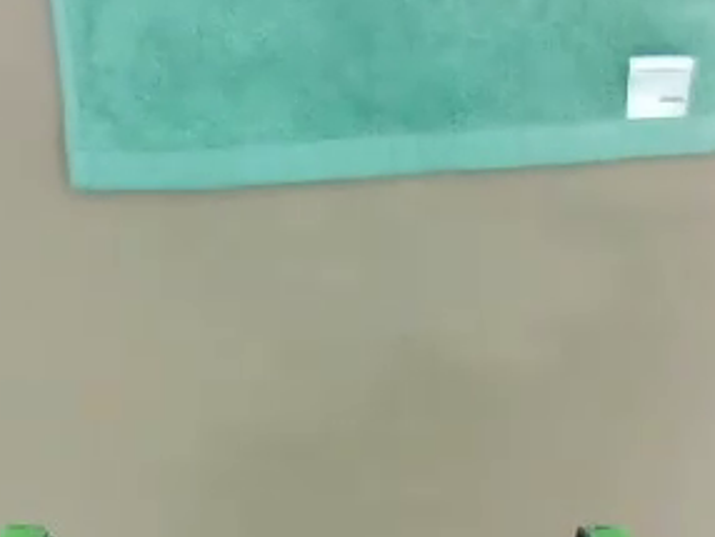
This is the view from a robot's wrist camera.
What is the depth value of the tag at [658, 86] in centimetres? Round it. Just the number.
42
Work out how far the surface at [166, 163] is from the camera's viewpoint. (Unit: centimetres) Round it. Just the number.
39
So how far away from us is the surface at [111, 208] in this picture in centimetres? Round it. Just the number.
39
